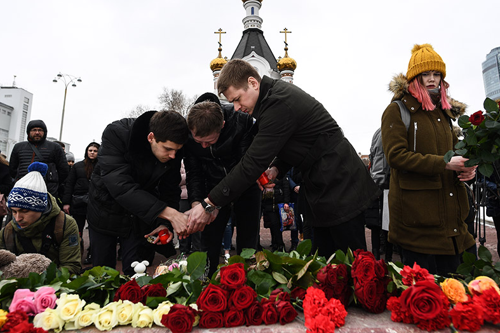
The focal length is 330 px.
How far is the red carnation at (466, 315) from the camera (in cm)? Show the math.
Edge pixels: (449, 314), (483, 314)
Real size ≈ 12.2 cm
Size in the image = 483 - 449 = 34 px
Distance = focal length · real size / size in the image = 330 · 12.2 / 34 = 118.4 cm
